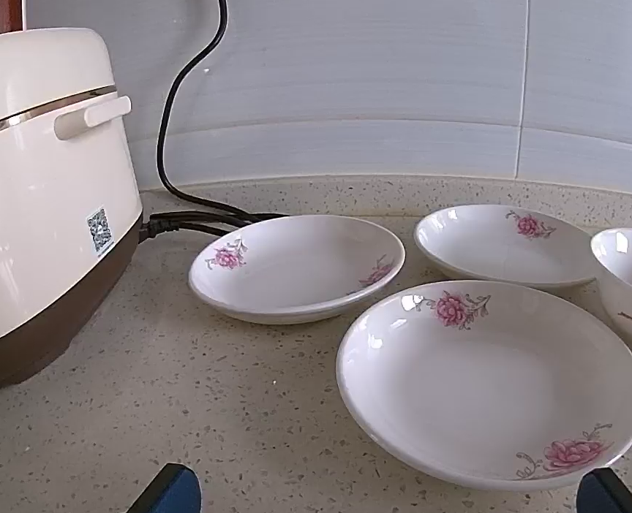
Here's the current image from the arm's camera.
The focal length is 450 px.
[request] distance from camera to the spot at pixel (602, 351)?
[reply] Approx. 19.1 cm
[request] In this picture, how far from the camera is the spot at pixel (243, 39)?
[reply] Approx. 35.4 cm
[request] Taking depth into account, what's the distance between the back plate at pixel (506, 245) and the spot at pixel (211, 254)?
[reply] Approx. 22.7 cm
